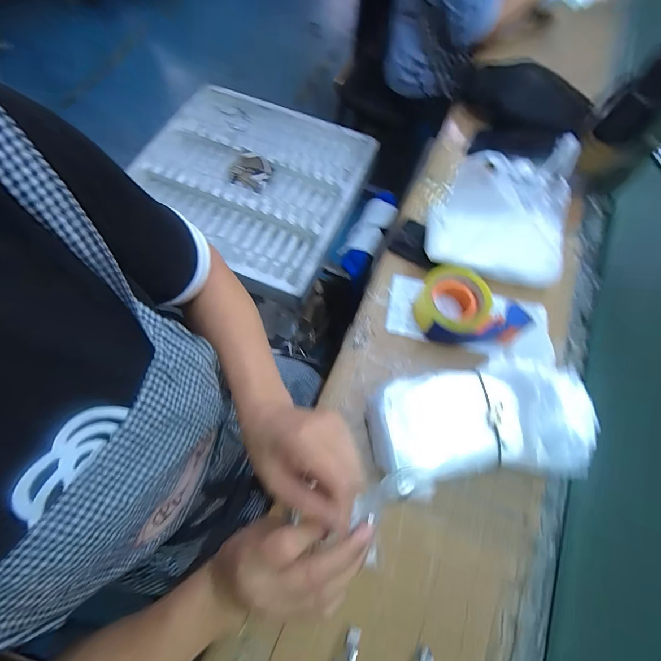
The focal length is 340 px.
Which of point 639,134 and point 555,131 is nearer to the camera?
point 639,134

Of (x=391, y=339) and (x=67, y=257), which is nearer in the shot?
(x=67, y=257)

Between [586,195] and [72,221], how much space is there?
80.8 cm

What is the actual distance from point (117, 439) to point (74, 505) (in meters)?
0.043

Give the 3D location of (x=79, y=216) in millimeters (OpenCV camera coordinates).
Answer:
(-144, -65, 195)

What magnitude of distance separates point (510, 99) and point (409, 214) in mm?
360

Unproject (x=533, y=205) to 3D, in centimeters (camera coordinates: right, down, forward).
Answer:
(31.5, -19.4, 53.0)

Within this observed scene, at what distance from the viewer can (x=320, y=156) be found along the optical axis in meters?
0.951

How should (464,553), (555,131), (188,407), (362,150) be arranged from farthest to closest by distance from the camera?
(362,150)
(555,131)
(464,553)
(188,407)

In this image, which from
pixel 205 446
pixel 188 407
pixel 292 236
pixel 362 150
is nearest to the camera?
pixel 188 407

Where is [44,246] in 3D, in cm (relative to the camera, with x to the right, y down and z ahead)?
(-16.0, -4.7, 19.0)

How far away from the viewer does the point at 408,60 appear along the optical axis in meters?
0.918

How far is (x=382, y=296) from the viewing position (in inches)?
22.42

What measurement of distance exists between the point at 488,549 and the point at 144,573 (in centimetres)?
45.3

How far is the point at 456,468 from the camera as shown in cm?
41.7

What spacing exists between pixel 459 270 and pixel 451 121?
44.0 centimetres

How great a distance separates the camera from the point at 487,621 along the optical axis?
1.287 feet

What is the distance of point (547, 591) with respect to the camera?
1.342ft

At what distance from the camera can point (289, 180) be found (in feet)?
3.048

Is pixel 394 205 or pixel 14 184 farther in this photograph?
pixel 394 205

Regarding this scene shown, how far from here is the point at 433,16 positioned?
0.812 metres

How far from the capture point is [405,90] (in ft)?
3.347

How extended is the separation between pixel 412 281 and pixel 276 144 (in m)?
0.660
